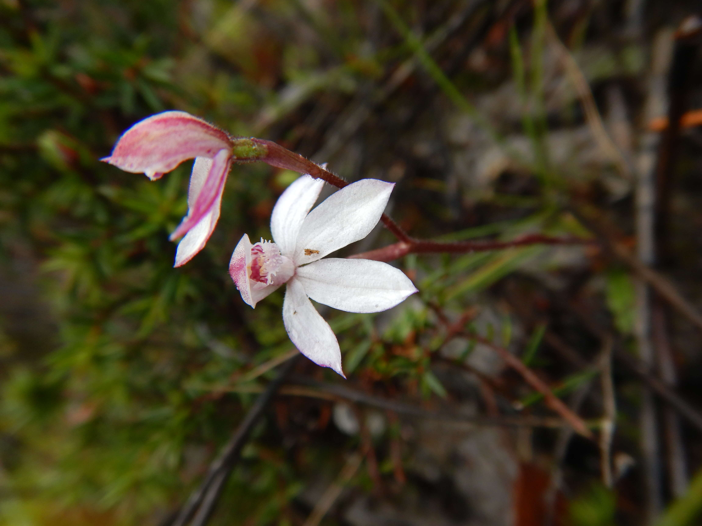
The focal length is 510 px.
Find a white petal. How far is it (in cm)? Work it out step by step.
Position in the image: (354, 284)
Edges: (295, 277), (416, 291)
Size in the image = √((416 - 295)² + (291 - 277)²) = 122 px
Actual size ≈ 1.1 cm
Distance from the camera = focal length × actual size / size in the image = 510 × 1.1 / 122 = 4.6 cm
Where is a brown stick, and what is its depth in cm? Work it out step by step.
Position in the image: (537, 386)
Edges: (464, 332), (592, 436)
Size in the image = √((592 - 464)² + (436 - 332)²) = 165 px
Actual size ≈ 2.2 cm
Distance from the camera = focal length × actual size / size in the image = 510 × 2.2 / 165 = 6.8 cm
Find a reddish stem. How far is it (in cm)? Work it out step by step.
Position in the image: (406, 241)
Edges: (257, 157), (591, 241)
Size in the image = √((591 - 257)² + (241 - 157)²) = 344 px
Actual size ≈ 3.7 cm
Distance from the camera = focal length × actual size / size in the image = 510 × 3.7 / 344 = 5.5 cm
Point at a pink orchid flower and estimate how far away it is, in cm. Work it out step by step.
Position in the image: (316, 270)
Edges: (298, 348), (343, 188)
Size in the image = √((343 - 298)² + (348 - 188)²) = 166 px
Actual size ≈ 1.6 cm
Distance from the camera = focal length × actual size / size in the image = 510 × 1.6 / 166 = 4.9 cm
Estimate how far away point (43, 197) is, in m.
0.090
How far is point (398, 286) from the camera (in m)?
0.043
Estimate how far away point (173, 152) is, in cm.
4.1
